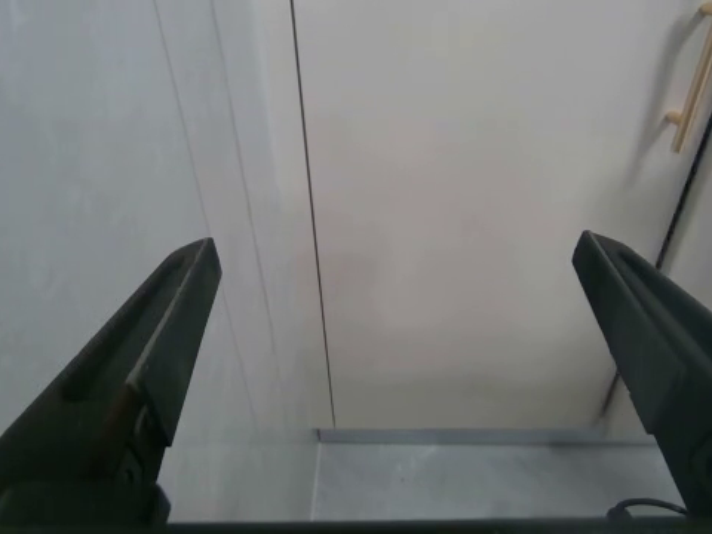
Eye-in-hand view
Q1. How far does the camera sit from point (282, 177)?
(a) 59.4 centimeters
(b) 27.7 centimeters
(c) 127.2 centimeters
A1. (a) 59.4 centimeters

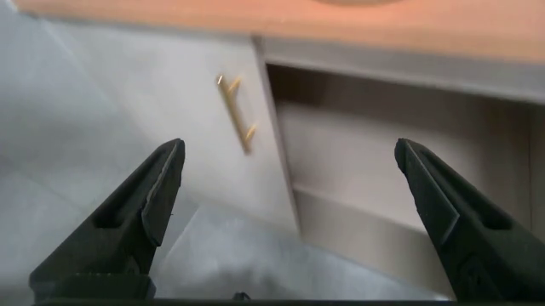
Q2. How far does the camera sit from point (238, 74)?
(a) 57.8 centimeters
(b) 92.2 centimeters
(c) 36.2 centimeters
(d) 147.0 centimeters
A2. (c) 36.2 centimeters

